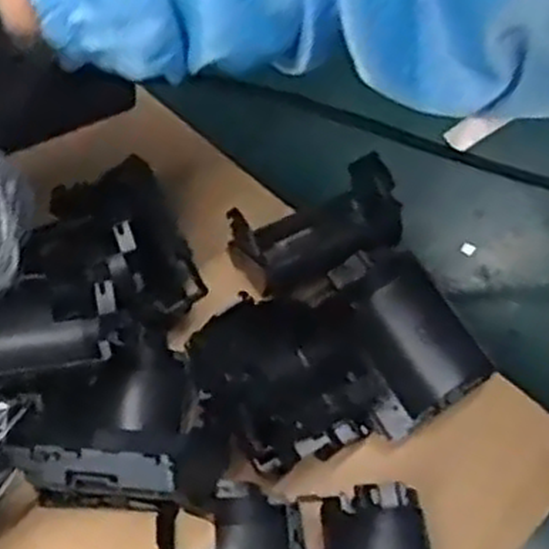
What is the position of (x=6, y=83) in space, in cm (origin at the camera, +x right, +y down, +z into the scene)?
(-7.8, -5.6, 25.0)

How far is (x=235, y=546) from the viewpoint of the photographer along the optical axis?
0.350m

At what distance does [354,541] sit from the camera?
0.355m

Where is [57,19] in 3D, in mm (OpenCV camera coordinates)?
(-62, -73, 247)

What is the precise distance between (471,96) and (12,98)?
0.155 m

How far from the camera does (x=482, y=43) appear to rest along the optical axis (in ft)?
0.932

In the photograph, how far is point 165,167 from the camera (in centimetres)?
40.7

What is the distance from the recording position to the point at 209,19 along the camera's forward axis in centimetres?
25.9

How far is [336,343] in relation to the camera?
0.382 m

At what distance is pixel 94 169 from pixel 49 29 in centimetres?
18.2

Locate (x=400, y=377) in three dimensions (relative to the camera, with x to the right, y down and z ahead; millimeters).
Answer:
(53, 44, 382)

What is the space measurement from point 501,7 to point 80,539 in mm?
251

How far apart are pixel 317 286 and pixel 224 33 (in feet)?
0.477

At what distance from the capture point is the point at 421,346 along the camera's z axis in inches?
15.19

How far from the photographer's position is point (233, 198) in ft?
1.378

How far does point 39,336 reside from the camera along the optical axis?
34.1 centimetres
